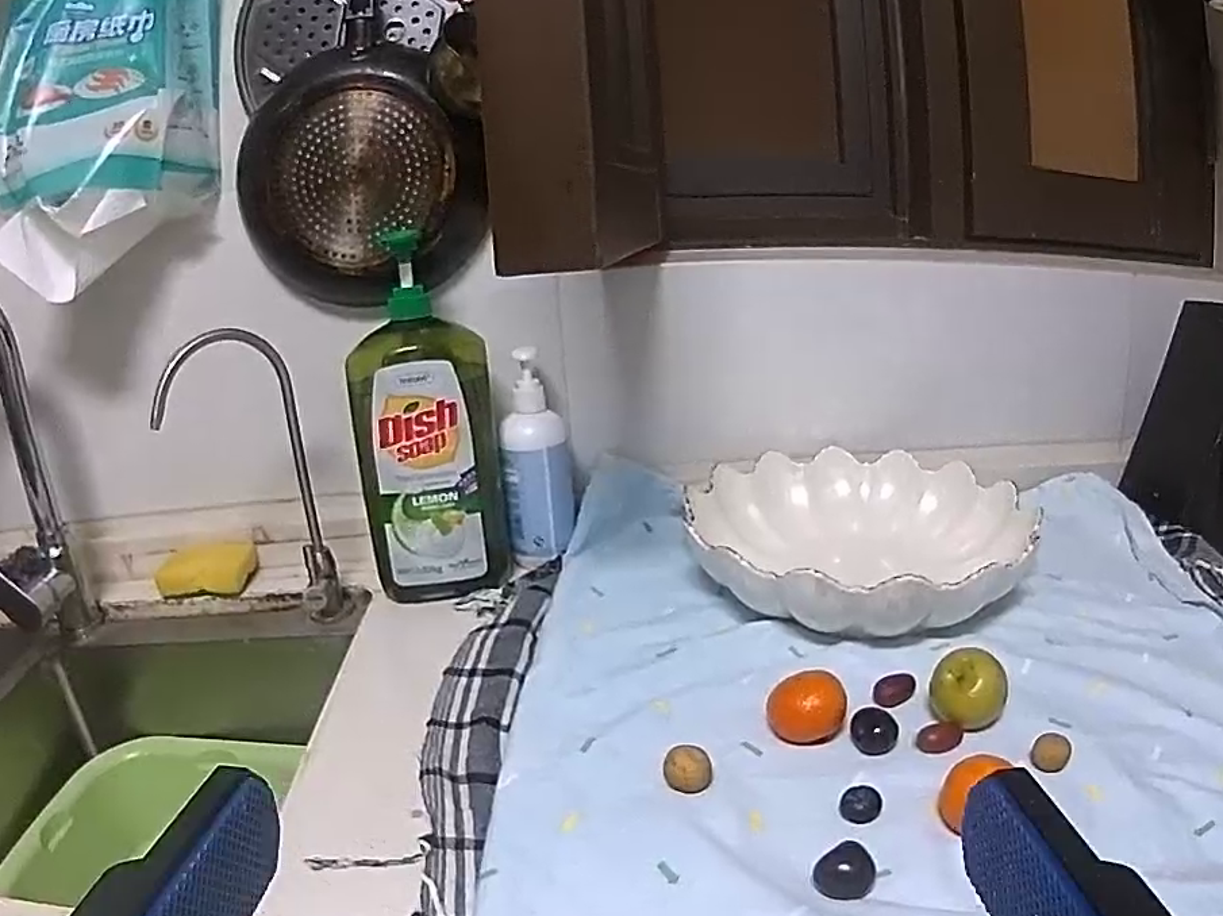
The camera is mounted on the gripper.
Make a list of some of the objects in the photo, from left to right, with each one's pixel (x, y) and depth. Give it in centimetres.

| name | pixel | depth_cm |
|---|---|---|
| yellow sponge | [225, 569] | 70.4 |
| green dish soap bottle | [419, 383] | 60.0 |
| white pump bottle | [534, 438] | 66.9 |
| orange fruit | [806, 707] | 45.3 |
| white scalloped bowl | [834, 542] | 70.7 |
| orange fruit | [952, 797] | 37.5 |
| green apple | [968, 688] | 44.5 |

